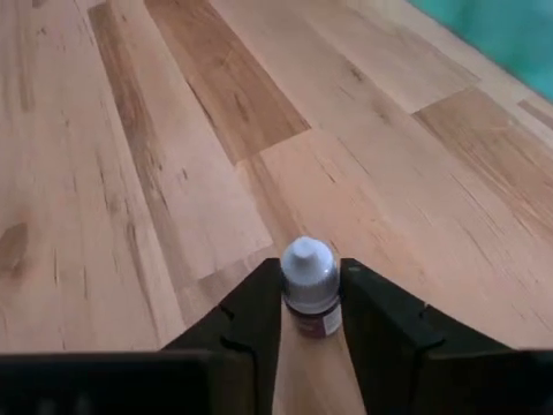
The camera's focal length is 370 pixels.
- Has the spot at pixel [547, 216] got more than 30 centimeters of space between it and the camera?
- Nope
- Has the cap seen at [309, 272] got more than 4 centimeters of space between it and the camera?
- Yep
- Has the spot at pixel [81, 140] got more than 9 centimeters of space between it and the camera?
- Yep
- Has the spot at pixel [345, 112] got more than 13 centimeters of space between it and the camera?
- Yep
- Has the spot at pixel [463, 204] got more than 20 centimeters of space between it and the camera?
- Nope
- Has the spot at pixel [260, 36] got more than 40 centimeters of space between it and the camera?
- Nope
